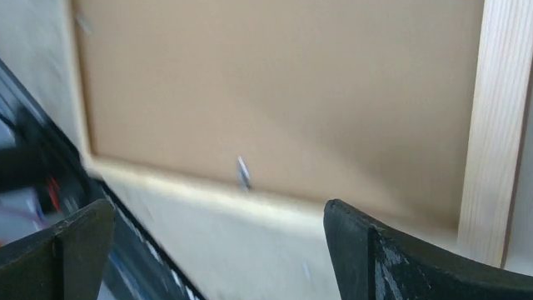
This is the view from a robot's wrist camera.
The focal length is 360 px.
- tcp to the brown backing board at (x=295, y=67) along the approach axis, how far
In cm, please.
- 8.0 cm
- Operator check: the brown backing board at (x=295, y=67) left or right of TCP?
- right
